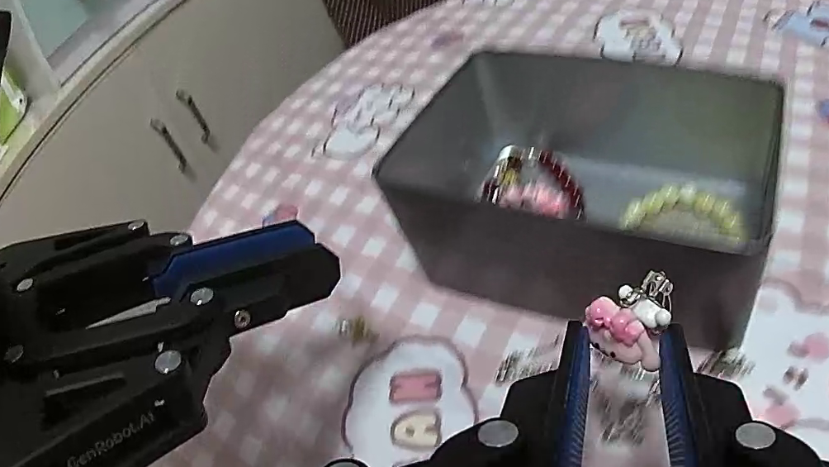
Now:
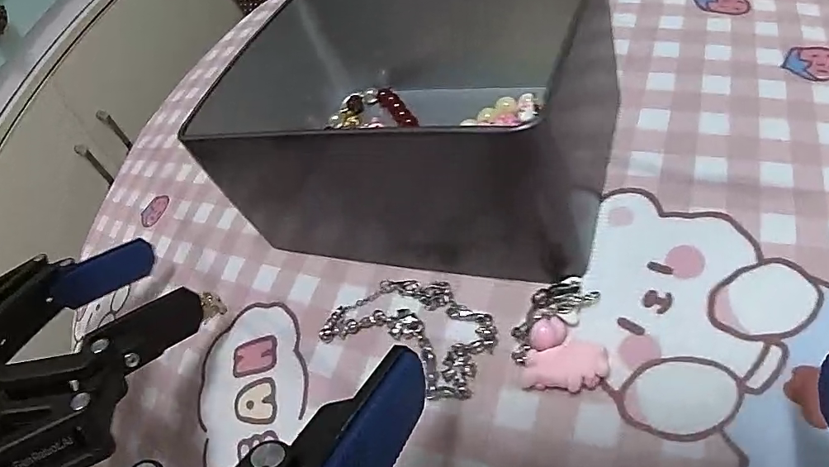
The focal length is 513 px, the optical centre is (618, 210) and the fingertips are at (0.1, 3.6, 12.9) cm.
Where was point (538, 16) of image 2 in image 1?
[714, 120]
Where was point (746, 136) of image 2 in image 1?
out of view
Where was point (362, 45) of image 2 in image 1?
[530, 110]
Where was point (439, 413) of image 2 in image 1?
[614, 454]
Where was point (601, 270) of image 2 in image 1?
[754, 346]
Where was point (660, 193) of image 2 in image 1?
[799, 286]
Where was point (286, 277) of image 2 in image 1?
[449, 316]
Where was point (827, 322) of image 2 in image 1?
out of view
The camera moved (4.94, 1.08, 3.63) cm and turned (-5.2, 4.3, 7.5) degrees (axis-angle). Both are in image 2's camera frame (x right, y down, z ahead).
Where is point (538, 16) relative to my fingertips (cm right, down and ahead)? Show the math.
Same point in image 1: (714, 120)
Lens distortion: small
Corrected for the turn = (714, 120) rotated by (5.2, -4.3, -7.5) degrees = (661, 63)
Disparity in x = 661 − 538 = 123 px
Pixels from centre = 661 − 618 = 43 px
Depth = (focal length × move right − pixels from centre × move ahead) / disparity = (513 × 4.94 − 43 × 3.63) / 123 = (2534.22 − 156.09) / 123 = 2378.13 / 123 = 19.3 cm
Right of the camera ≈ -3.2 cm
Down from the camera ≈ -7.7 cm
Offset = (right, down, depth) − fingertips = (-3.2, -7.7, 19.3) − (0.1, 3.6, 12.9) = (-3.3, -11.3, 6.4) cm
Between the fingers? no
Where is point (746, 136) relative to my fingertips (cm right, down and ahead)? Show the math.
Same point in image 1: out of view, so can't triangulate
Depth by eye ≈ 19.4 cm
Right of the camera ≈ 5.0 cm
Down from the camera ≈ -2.9 cm
Offset = (right, down, depth) − fingertips = (5.0, -2.9, 19.4) − (0.1, 3.6, 12.9) = (4.9, -6.5, 6.5) cm
Between the fingers? no
